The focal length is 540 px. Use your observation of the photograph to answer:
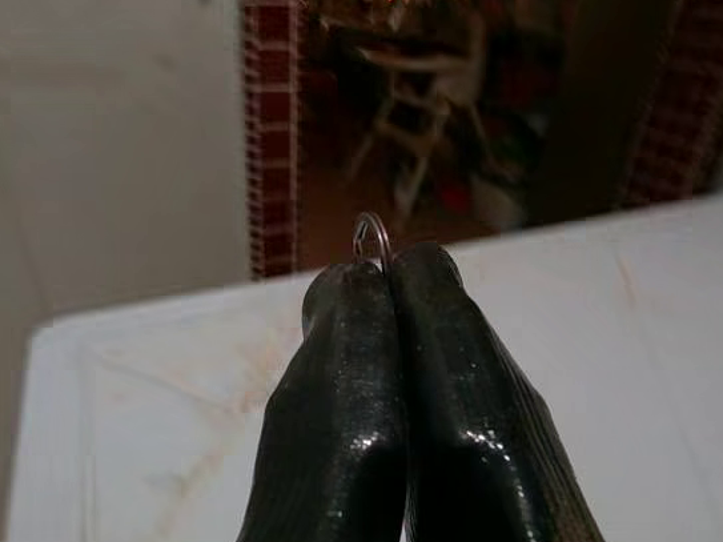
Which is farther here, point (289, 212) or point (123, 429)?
point (289, 212)

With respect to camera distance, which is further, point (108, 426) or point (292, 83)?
point (292, 83)

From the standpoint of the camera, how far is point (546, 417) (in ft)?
0.211

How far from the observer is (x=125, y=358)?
0.312m

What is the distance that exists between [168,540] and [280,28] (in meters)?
0.574

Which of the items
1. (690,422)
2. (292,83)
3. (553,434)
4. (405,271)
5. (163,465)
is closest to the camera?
(553,434)

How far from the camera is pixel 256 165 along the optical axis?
716mm

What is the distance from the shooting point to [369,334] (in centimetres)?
6.9

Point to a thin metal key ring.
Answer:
(373,228)

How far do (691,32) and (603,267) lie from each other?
2.689 feet

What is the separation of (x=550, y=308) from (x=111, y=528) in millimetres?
297

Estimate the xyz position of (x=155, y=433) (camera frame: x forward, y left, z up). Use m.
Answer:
(0.263, 0.102, -0.080)

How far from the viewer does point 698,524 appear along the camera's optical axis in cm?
23.6

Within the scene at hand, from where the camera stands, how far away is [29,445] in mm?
253

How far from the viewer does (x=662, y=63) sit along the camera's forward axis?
1.086 meters

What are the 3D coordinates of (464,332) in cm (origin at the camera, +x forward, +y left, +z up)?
(6.9, -1.3, -0.8)

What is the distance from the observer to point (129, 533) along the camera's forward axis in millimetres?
217

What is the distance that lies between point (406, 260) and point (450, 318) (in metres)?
0.021
